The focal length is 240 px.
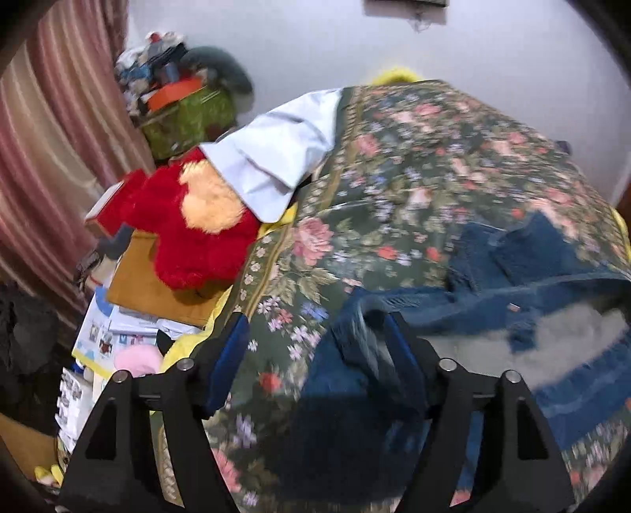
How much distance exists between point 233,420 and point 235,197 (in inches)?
12.04

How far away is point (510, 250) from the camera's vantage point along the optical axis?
21.7 cm

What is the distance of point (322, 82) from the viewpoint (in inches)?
43.81

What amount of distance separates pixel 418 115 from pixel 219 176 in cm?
43.6

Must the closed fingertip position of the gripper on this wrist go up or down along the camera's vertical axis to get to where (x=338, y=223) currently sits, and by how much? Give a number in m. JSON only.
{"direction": "up", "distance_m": 0.072}

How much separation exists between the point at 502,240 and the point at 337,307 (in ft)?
0.685

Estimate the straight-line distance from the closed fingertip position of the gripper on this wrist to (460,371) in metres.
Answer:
0.082

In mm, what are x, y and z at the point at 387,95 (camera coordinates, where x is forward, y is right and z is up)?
(494, 179, 398)

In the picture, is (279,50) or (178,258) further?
(279,50)

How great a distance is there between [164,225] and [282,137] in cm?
27.9

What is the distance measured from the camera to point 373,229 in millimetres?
291

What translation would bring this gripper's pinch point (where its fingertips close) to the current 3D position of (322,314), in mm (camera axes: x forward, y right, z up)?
(99, 6, -23)

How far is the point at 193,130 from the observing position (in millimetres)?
1014

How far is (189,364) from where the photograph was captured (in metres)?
0.072

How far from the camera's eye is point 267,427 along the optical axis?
0.519ft

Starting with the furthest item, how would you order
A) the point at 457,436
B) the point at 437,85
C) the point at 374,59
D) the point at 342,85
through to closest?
the point at 342,85 > the point at 374,59 > the point at 437,85 > the point at 457,436

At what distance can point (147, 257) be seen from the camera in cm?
41.1

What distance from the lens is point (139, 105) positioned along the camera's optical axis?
0.872 metres

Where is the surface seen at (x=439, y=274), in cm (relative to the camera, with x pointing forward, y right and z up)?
(26.7, 15.0, -2.4)

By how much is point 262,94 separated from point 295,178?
4.000 ft

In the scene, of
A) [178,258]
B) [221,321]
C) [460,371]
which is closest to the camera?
[460,371]

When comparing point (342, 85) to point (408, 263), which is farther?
point (342, 85)

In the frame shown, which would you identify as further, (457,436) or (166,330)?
(166,330)

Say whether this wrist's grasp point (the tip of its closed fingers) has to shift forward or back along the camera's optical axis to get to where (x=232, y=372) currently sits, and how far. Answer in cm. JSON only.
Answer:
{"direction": "back", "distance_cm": 4.3}

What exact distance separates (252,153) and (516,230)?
16.87 inches

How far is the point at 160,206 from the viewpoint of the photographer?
320mm

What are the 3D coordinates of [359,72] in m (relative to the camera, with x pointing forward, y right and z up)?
(1.023, 0.234, 0.978)
